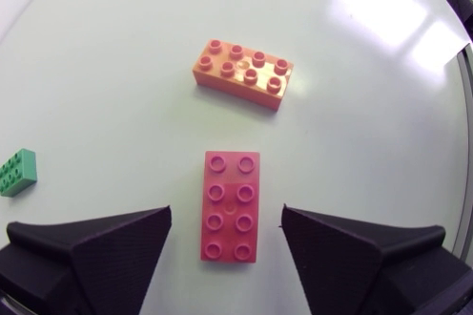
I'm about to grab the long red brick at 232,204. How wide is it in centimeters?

3.0

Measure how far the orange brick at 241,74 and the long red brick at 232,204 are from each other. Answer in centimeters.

8.1

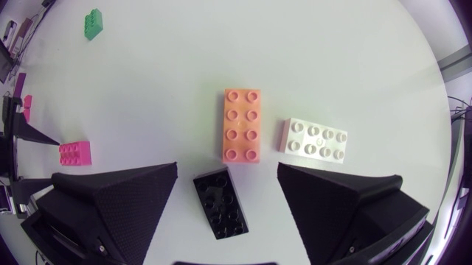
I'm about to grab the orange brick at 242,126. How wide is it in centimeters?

3.1

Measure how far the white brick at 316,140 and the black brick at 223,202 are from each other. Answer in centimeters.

9.6

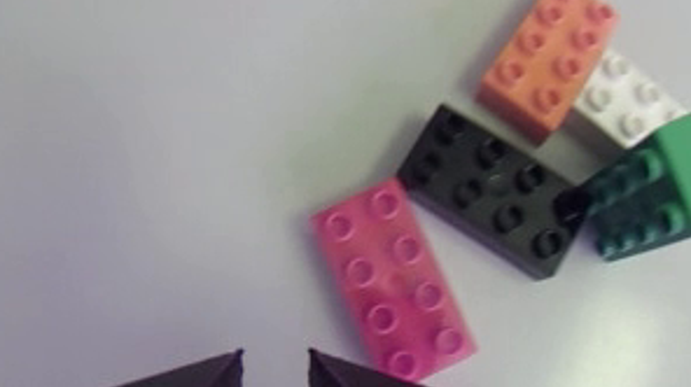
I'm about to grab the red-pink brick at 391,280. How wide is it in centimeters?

3.2

